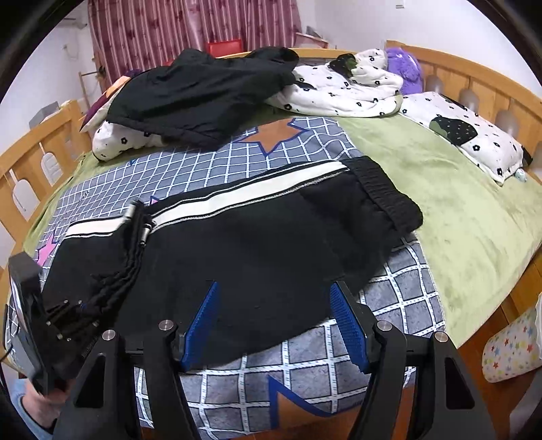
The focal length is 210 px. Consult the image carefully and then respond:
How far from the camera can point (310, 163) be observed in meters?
0.306

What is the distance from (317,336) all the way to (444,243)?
22.8 cm

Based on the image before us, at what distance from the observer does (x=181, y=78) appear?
43.6 cm

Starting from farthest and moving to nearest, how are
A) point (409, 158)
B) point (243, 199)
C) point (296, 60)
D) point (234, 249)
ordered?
point (296, 60), point (409, 158), point (243, 199), point (234, 249)

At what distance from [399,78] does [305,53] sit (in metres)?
0.501

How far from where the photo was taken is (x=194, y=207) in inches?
12.43

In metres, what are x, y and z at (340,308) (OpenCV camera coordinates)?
(0.033, 0.040, 0.097)

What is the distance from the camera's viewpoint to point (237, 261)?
0.790ft

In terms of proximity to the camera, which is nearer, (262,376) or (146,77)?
(262,376)

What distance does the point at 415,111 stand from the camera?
61.8 cm

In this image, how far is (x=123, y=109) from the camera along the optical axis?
43.5 centimetres

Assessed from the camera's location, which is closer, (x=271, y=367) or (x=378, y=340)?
(x=378, y=340)

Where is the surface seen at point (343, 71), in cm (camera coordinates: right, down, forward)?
(32.5, -75.4, 73.9)

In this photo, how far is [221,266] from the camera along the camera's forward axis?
23.8 centimetres

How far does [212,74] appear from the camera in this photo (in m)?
0.429

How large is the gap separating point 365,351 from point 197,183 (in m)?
0.404

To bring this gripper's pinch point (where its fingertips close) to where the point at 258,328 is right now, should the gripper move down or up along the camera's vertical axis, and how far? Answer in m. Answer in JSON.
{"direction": "down", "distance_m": 0.058}

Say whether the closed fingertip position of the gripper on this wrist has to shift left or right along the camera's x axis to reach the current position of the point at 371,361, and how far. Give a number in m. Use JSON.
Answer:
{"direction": "right", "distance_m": 0.034}

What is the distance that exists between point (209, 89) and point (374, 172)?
1.487 ft

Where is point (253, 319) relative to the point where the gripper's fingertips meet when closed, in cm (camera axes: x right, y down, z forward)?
(-2.1, 5.0, 6.0)

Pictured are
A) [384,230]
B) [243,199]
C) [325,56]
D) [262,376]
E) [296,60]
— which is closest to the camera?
[262,376]

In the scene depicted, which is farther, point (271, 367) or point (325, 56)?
point (325, 56)

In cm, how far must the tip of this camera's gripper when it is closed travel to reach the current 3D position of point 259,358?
9.9

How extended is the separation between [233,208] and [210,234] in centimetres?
5.2

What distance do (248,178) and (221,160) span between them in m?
0.153

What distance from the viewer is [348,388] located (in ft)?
0.462

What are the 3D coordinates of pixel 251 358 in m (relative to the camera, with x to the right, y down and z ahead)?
(-0.022, 0.124, 0.174)
